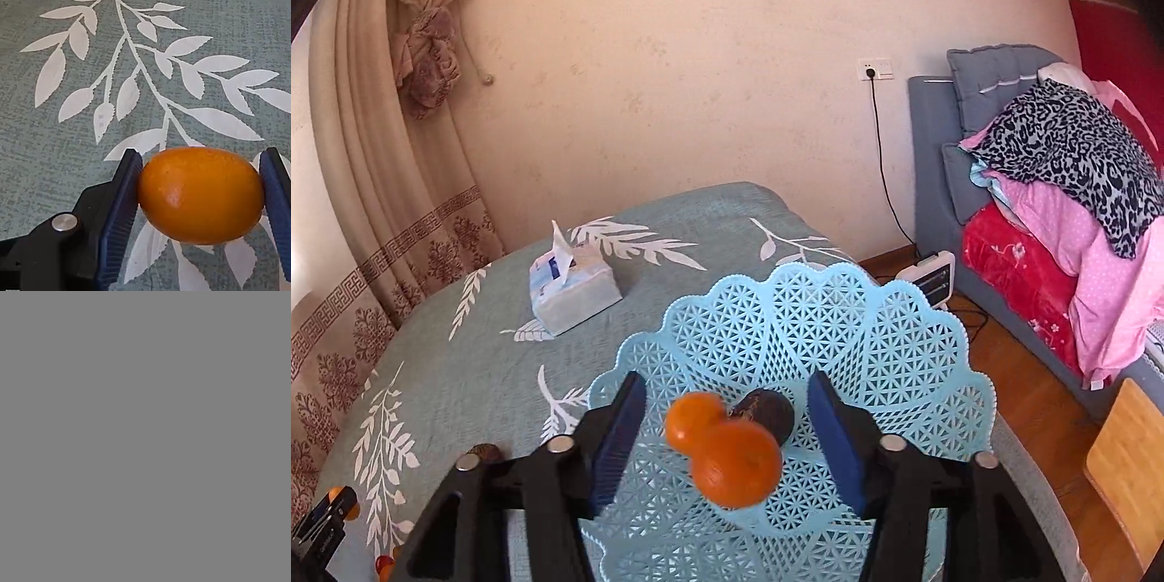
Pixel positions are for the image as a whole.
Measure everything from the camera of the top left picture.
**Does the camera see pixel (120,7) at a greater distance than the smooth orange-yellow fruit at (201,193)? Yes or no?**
yes

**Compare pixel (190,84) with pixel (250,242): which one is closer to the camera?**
pixel (250,242)

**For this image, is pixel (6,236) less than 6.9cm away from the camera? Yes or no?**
no

